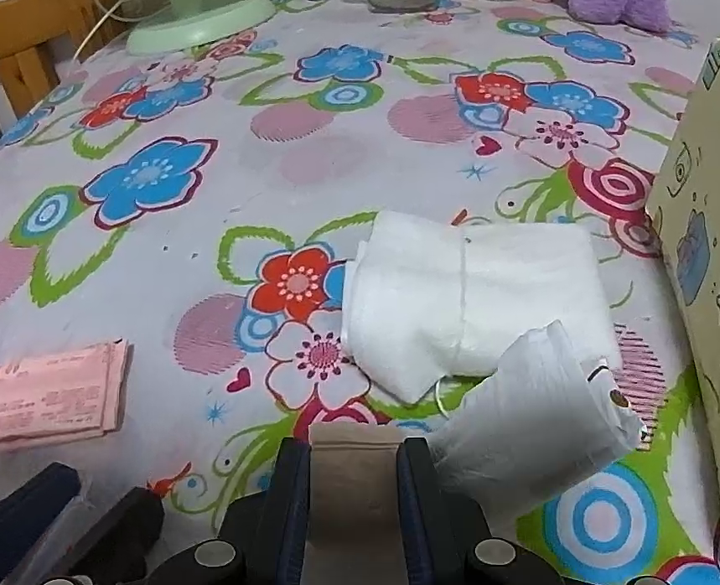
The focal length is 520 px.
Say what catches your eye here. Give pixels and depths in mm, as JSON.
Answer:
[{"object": "white pouch", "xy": [532, 421], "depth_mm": 105}]

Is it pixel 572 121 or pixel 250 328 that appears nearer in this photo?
pixel 250 328

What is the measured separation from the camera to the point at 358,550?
0.127 m

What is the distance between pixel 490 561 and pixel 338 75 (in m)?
0.350

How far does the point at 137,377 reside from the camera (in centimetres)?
17.9

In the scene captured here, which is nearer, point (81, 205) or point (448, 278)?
point (448, 278)

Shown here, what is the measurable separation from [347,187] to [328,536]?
0.566 feet

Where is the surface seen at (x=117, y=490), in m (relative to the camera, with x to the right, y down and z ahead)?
(-0.079, 0.064, 0.147)

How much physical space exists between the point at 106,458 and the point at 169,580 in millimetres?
106

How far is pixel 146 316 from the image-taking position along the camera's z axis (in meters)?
0.202

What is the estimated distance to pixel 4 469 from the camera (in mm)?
152

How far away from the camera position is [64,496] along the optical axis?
5.26 inches

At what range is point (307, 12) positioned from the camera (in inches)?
19.90

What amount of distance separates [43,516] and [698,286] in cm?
22.5

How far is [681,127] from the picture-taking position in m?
0.165

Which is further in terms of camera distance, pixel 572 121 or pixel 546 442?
pixel 572 121

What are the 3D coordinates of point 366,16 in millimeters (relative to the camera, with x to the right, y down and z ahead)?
(8, -281, 471)

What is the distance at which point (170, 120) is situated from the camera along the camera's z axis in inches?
13.25
